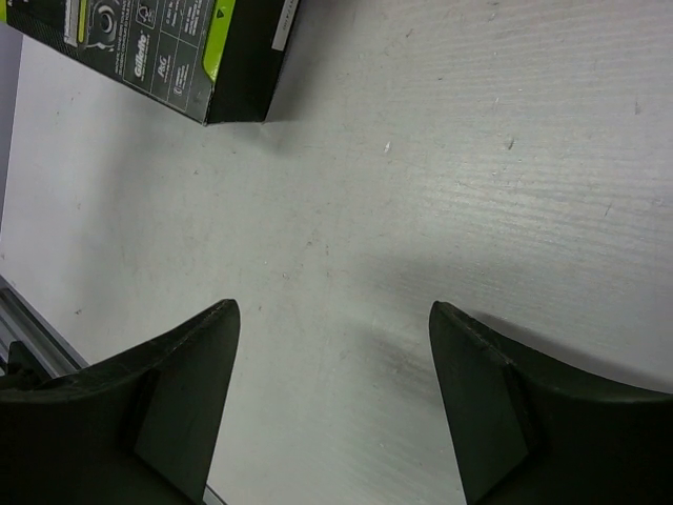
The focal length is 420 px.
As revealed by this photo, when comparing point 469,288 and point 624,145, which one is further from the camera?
point 469,288

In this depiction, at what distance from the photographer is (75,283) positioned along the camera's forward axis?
1.351ft

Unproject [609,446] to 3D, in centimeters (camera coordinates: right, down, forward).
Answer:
(3.6, 2.5, 5.3)

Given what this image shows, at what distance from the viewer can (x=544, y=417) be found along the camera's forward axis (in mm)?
66

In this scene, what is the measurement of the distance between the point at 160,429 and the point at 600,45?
17.0 centimetres

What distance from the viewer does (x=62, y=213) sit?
0.444m

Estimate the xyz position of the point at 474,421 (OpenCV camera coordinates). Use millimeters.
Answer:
(34, 41, 100)

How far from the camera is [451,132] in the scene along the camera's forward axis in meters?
0.167

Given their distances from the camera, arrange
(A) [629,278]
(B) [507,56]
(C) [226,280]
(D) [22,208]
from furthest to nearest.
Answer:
(D) [22,208], (C) [226,280], (B) [507,56], (A) [629,278]

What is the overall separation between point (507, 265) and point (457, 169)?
0.042m

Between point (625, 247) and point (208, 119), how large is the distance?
0.177 m

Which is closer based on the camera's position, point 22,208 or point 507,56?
point 507,56

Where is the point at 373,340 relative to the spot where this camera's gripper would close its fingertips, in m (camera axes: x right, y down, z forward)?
(0.021, 0.021, 0.036)

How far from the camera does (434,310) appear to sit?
0.464 ft

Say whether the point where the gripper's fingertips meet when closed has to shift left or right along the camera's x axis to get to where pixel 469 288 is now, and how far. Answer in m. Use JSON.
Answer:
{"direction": "right", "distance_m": 0.055}

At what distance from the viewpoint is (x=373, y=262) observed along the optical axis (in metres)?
0.187

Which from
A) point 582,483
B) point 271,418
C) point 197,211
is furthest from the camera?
point 197,211

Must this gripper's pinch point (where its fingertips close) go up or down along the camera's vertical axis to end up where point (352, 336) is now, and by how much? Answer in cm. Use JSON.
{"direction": "down", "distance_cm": 2.1}

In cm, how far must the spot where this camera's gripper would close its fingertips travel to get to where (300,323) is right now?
6.9

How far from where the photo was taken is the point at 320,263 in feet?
0.682

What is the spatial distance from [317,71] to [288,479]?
0.213 meters

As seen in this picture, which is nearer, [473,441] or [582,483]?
[582,483]

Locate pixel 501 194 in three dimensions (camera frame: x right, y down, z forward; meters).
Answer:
(0.062, -0.021, 0.153)

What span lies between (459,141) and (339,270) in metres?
0.080

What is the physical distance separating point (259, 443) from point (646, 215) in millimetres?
209

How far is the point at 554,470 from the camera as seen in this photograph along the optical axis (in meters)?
0.064

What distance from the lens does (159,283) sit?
30.6cm
